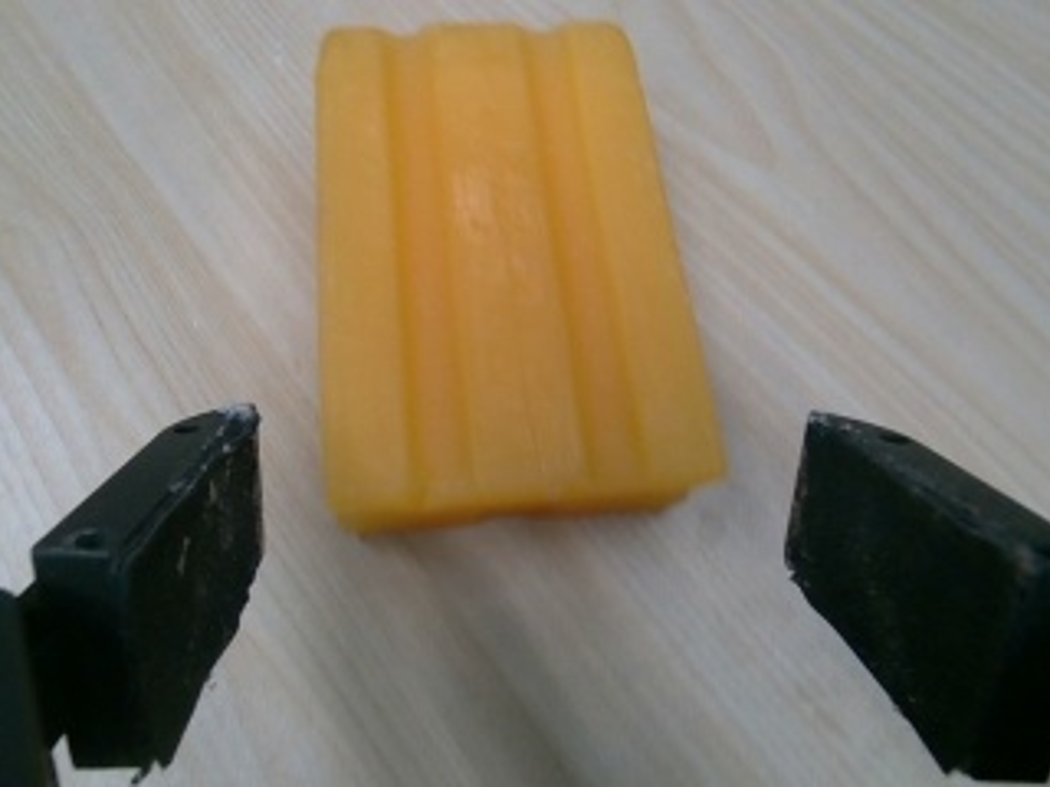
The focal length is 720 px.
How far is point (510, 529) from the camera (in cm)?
15.2
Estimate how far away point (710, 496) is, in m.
0.157
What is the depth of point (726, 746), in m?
0.140
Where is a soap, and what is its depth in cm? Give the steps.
Location: (506, 260)
Opposite edges: (319, 285), (679, 252)
Apparent size = sqrt((679 - 319)^2 + (285 - 252)^2) = 362 px
True size ≈ 7.1 cm
Distance from the camera = focal length * true size / apparent size = 720 * 7.1 / 362 = 14.1 cm
